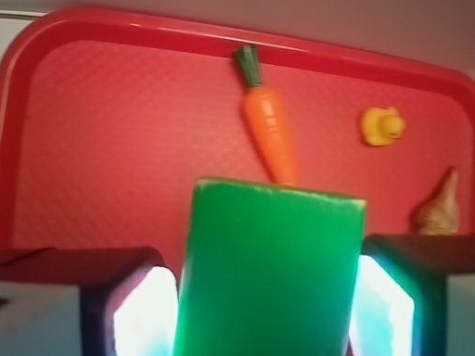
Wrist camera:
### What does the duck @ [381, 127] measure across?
0.035m

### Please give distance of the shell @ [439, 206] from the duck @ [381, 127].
0.087m

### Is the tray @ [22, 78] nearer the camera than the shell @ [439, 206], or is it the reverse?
The tray

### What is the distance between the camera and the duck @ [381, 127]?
0.254m

